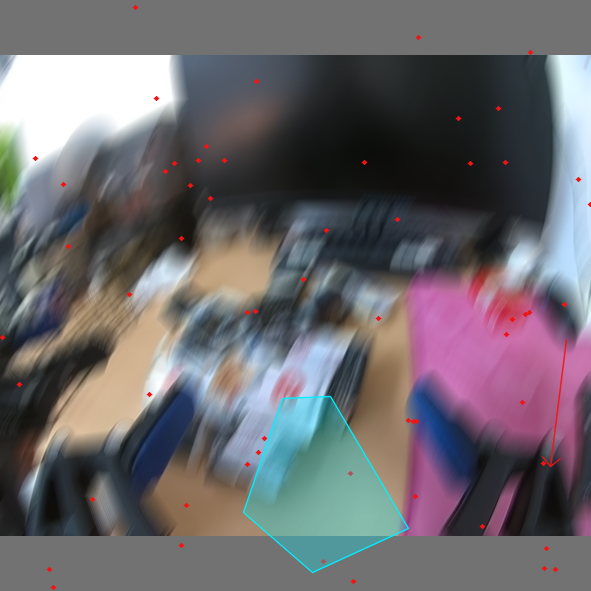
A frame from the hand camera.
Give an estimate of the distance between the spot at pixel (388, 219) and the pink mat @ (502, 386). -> about 355 mm
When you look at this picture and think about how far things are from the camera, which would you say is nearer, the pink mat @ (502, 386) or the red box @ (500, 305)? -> the pink mat
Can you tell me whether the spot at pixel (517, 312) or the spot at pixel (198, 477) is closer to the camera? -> the spot at pixel (198, 477)
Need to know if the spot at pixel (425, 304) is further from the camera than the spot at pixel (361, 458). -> yes
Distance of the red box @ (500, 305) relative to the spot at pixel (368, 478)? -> about 253 mm
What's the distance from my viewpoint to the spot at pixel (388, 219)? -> about 444 mm
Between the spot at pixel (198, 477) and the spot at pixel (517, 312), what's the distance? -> about 387 mm
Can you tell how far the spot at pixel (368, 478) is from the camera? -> about 148 mm
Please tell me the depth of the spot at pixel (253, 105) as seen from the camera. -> about 261 mm
